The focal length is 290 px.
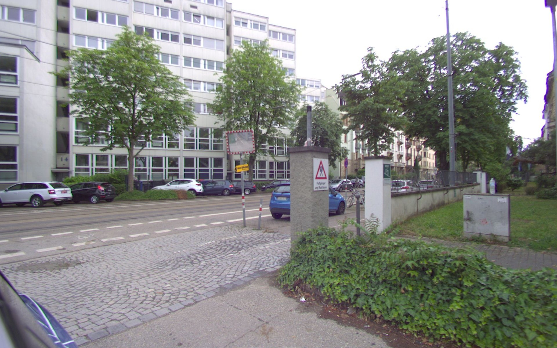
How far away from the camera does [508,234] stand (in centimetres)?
581

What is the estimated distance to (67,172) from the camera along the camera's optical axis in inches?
1156

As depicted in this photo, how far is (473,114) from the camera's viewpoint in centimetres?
2784

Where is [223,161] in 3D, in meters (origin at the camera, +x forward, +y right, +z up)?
(37.59, -6.55, 1.46)

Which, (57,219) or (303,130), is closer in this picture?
(57,219)

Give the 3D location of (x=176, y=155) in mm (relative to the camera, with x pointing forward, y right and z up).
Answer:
(35374, -11893, 2109)

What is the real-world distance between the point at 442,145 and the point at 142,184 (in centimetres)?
3190

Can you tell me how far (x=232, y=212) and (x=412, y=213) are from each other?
25.8 ft

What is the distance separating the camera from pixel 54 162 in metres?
29.8

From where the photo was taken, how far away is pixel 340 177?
5855cm

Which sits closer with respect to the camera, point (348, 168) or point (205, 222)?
point (205, 222)

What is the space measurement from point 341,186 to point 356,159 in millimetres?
33758

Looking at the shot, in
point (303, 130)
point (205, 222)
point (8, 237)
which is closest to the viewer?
point (8, 237)

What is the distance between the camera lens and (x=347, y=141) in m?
61.4

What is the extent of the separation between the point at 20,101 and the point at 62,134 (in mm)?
9125

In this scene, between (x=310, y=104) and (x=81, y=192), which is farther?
(x=81, y=192)

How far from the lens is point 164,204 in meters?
19.3

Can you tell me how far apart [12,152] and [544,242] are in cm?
3823

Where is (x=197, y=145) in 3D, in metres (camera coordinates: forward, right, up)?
(36.41, -9.59, 3.36)

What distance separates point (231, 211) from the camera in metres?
13.8

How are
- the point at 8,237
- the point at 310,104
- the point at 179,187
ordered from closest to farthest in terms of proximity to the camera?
the point at 310,104, the point at 8,237, the point at 179,187

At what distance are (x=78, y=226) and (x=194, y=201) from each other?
11.1 m

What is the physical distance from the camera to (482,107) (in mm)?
28819
